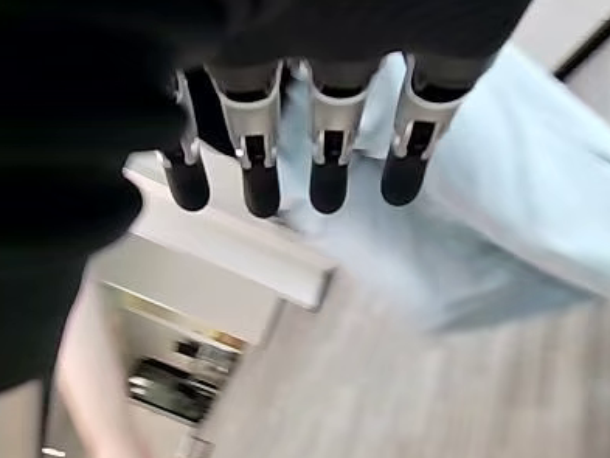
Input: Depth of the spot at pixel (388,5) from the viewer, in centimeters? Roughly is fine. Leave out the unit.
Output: 7
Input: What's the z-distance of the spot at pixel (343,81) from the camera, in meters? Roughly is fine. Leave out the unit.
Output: 0.12
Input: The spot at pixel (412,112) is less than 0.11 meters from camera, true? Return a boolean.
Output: false
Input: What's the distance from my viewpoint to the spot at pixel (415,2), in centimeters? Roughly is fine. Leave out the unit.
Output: 7
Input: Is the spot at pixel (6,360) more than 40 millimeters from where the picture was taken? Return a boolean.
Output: true
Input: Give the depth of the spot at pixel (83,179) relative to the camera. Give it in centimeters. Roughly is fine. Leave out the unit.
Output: 7
